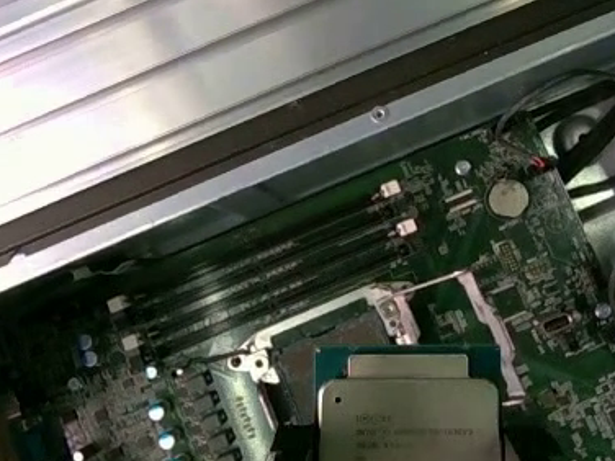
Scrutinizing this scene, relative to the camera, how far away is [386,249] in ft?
1.089

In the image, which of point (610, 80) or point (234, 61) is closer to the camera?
point (610, 80)

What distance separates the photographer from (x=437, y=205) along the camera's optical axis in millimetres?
332

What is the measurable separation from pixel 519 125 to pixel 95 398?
0.261m

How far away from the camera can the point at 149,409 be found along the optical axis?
1.107 feet

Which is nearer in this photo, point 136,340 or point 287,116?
point 287,116

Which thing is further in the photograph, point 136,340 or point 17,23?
point 17,23

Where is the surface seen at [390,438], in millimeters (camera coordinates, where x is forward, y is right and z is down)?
(146, 19, 46)

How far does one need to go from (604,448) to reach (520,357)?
0.060m

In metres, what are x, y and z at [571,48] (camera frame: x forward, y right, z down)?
(0.182, 0.078, -0.054)

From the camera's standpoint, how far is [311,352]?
0.334m

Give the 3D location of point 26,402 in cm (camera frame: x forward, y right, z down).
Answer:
(33.8, -13.7, 8.4)

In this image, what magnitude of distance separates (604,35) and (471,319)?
17.9 centimetres

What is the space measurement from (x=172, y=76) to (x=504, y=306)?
8.84 inches

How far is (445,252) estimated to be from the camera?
1.084 feet

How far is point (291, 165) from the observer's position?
190 millimetres

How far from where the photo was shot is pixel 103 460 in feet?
1.140

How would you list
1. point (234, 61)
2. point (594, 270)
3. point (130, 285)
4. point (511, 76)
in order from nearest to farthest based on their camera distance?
1. point (511, 76)
2. point (594, 270)
3. point (130, 285)
4. point (234, 61)

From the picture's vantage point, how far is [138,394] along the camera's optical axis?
34.7cm

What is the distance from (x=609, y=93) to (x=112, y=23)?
28.7 centimetres

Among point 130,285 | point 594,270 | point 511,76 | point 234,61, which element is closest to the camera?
point 511,76

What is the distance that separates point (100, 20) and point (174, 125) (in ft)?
0.259

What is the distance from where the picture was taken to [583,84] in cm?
32.6
